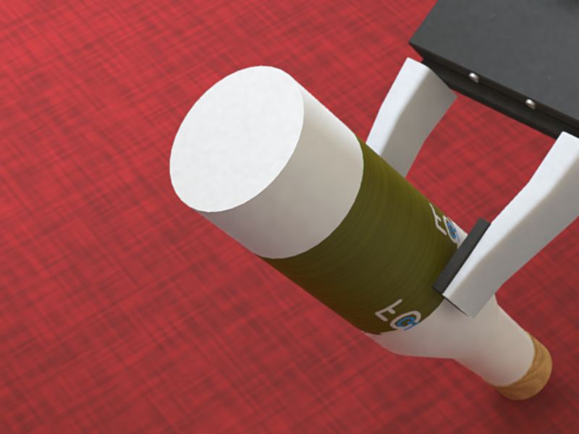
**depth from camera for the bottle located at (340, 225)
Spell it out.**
fifty-six centimetres

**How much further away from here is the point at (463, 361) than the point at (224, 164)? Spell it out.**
twelve centimetres

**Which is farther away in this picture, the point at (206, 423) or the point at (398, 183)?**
the point at (206, 423)

